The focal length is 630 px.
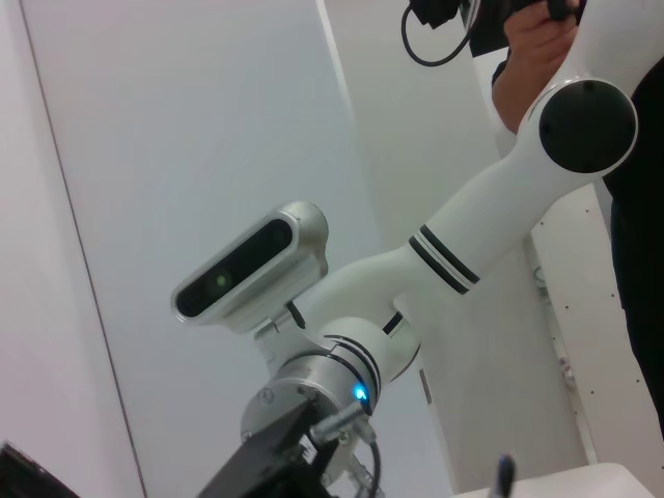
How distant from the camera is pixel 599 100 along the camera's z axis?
0.45 m

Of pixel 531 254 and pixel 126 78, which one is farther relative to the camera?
pixel 531 254

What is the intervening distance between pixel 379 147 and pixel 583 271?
0.70 meters

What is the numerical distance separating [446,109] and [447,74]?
0.11 meters

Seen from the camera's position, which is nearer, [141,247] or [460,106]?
[141,247]

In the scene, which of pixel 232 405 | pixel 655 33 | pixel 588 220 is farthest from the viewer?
pixel 588 220

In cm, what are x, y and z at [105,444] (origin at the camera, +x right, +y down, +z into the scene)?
(-26.1, 22.9, 75.8)

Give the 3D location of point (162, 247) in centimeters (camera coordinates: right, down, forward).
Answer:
(-21.0, -0.6, 82.1)

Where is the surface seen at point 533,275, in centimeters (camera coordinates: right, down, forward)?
(62.8, 7.1, 190.9)

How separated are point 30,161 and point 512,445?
1573 mm

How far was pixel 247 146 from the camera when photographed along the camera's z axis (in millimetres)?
819

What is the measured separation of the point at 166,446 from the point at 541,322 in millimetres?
1384

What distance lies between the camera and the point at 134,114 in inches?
33.01

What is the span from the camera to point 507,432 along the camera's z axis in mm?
1870

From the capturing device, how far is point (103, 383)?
2.589ft

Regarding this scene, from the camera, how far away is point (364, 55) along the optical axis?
199.5 cm

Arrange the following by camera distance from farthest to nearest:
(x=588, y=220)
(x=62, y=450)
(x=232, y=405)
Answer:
(x=588, y=220) > (x=232, y=405) > (x=62, y=450)

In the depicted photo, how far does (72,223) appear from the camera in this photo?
0.82 meters

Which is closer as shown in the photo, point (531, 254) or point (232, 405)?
point (232, 405)

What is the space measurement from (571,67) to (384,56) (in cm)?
157.8

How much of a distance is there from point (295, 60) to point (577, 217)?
1294 mm

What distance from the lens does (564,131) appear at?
0.46 meters

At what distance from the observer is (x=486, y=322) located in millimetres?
1906
